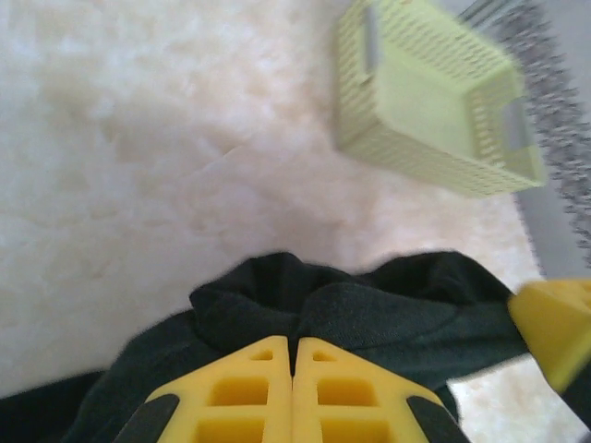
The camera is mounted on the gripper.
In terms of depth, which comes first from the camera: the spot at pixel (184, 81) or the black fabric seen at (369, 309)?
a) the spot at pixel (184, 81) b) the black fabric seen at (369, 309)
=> b
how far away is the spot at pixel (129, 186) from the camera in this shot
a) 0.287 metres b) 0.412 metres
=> a
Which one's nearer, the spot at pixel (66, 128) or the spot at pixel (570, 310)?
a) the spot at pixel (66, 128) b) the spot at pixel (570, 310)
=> b
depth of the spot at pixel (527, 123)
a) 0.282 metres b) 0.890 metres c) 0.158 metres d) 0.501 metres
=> d
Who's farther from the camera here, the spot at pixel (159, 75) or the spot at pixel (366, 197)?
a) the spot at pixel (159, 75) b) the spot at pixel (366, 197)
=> b
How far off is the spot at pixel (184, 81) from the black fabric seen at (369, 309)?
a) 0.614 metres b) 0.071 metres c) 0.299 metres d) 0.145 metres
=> c
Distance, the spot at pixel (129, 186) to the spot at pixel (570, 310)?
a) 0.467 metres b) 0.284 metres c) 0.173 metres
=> b
